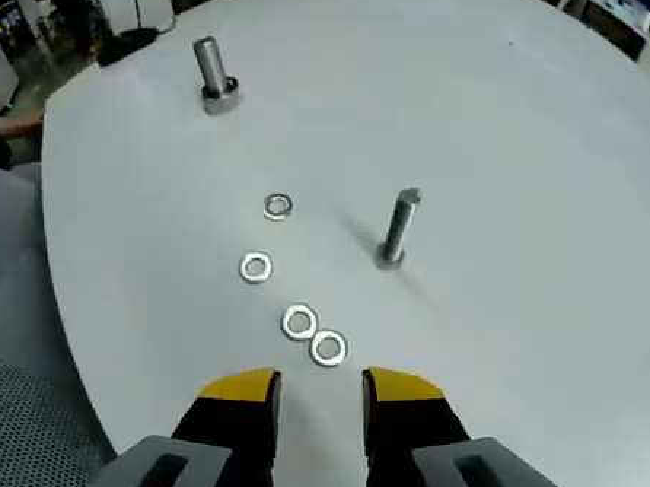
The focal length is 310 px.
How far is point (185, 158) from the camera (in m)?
0.221
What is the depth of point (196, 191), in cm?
20.3
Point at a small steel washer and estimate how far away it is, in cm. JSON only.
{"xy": [324, 334], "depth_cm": 14.9}
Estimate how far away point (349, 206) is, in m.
0.185
